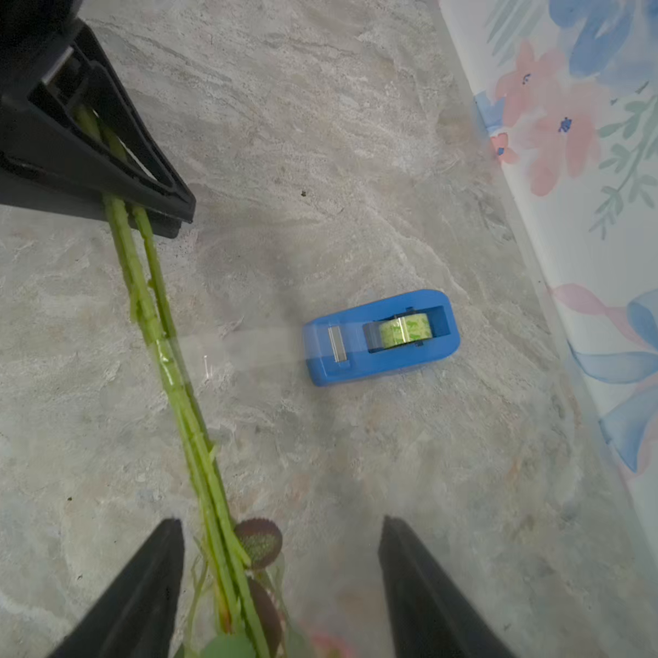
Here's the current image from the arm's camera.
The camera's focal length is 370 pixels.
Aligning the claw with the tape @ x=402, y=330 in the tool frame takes 0.08 m right and 0.04 m down.
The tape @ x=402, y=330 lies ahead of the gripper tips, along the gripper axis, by 0.19 m.
